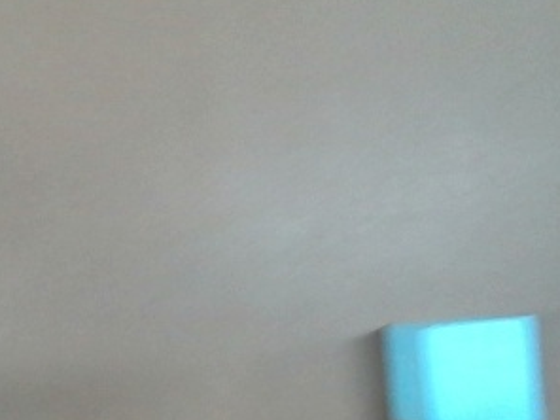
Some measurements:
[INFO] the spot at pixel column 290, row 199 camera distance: 18 inches
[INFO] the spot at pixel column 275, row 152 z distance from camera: 18 inches
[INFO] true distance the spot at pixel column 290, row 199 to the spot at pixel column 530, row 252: 6 inches
